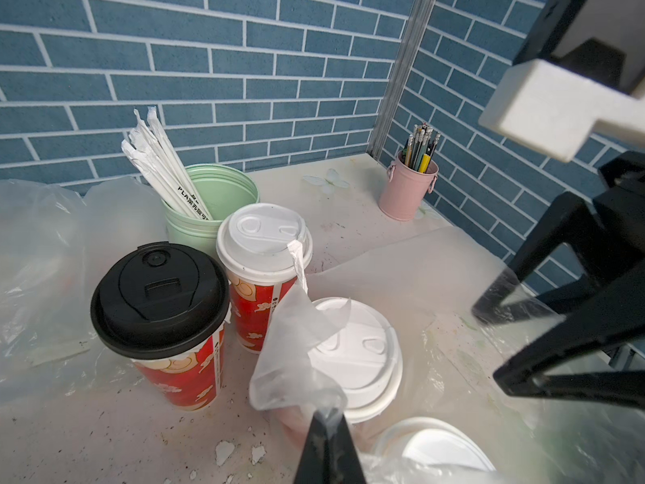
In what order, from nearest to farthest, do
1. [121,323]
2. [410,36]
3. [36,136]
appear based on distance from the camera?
1. [121,323]
2. [36,136]
3. [410,36]

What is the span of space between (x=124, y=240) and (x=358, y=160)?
1.894 feet

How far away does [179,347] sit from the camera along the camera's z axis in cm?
17.9

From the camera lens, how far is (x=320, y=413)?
87 millimetres

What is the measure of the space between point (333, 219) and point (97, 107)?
42.2cm

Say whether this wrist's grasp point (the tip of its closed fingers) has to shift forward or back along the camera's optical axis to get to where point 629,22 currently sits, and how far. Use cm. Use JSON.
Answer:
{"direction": "back", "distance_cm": 2.4}

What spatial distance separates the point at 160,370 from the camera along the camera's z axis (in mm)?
197

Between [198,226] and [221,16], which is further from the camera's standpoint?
[221,16]

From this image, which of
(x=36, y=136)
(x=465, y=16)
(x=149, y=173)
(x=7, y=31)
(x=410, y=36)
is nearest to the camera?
(x=149, y=173)

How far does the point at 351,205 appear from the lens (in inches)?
24.51

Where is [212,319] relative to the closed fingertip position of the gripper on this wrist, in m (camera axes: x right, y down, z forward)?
(-0.082, -0.003, 0.104)

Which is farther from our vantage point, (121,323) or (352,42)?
(352,42)

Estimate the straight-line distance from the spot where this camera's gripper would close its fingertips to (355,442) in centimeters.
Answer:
11.3

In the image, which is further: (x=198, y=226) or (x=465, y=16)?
(x=465, y=16)

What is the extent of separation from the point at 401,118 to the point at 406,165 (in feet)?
0.872

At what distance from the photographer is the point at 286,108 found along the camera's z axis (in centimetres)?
63.7

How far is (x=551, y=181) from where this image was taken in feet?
1.796

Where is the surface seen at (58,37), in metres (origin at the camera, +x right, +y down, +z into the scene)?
(-0.341, -0.248, 0.375)

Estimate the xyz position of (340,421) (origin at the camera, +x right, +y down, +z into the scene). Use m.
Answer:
(0.006, 0.053, 0.082)

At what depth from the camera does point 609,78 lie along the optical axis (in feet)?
0.225

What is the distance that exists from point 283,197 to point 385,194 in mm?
231

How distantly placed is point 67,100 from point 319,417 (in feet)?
1.816

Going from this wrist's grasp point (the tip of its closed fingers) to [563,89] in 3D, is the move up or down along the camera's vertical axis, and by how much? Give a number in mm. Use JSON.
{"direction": "up", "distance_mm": 96}

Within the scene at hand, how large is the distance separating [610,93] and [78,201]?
24.38 inches

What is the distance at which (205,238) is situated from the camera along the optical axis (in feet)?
0.962

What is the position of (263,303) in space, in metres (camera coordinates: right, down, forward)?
(-0.058, 0.058, 0.268)

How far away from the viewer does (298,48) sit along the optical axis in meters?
0.565
